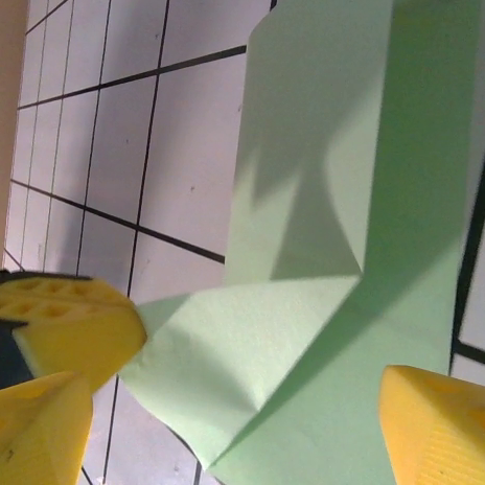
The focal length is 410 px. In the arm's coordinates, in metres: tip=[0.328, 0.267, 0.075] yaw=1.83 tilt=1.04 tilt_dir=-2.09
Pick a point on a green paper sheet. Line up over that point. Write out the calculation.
Green paper sheet: at (261, 367)
Spot straight below the gripper: (384, 365)
Error right in the picture ≈ -0.028 m
Error up in the picture ≈ -0.001 m
Picture right, in the arm's axes = (cos(yaw), sin(yaw)) = (cos(1.83), sin(1.83)) = (-0.256, 0.967)
Picture up, in the arm's axes = (-sin(yaw), cos(yaw)) = (-0.967, -0.256)
Move = error right * picture right + error up * picture up = -0.028 * (-0.256, 0.967) + (-0.001) * (-0.967, -0.256) = (0.008, -0.027) m
New position = tip + move = (0.328, 0.267) + (0.008, -0.027) = (0.336, 0.240) m
Distance to move = sqrt(0.008^2 + (-0.027)^2) = 0.028 m
Lined up to begin with (within 0.02 m)? 0.028 >= 0.02, so no
